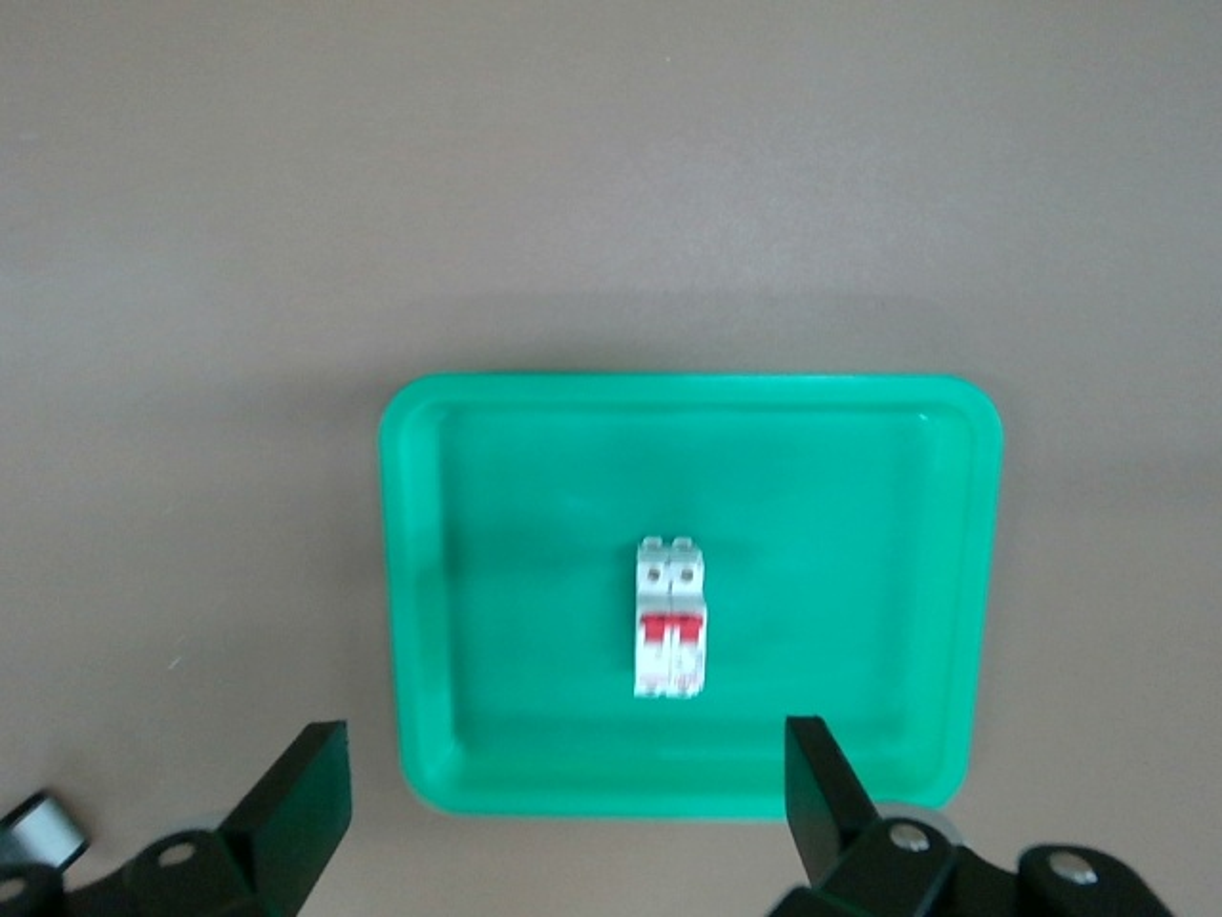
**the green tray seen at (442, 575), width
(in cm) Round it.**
33 cm.

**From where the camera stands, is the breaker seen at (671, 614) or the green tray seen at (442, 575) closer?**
The breaker.

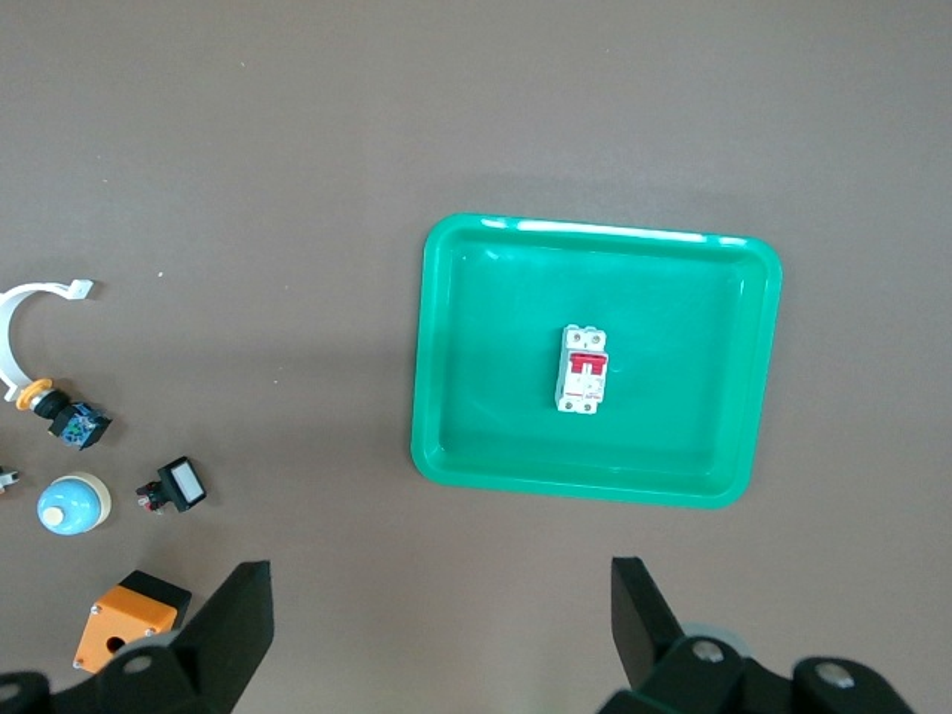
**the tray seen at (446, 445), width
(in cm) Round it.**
33 cm.

